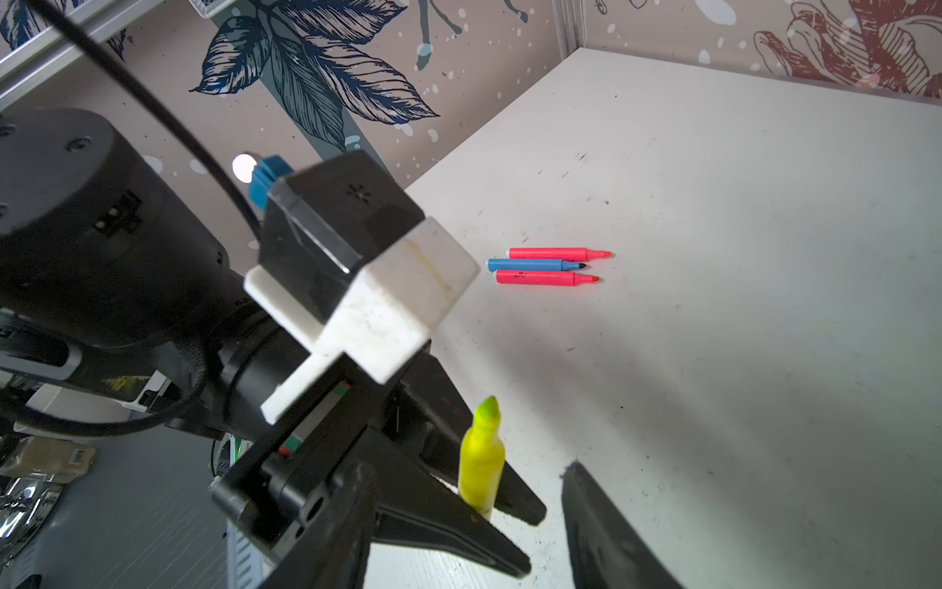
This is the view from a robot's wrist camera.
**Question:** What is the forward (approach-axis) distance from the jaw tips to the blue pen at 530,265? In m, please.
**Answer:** 0.302

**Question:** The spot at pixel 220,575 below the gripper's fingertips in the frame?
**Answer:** yes

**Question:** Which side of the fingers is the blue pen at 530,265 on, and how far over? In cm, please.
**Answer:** right by 7.7

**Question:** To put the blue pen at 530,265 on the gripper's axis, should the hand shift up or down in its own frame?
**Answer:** down

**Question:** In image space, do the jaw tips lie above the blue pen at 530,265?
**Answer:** no

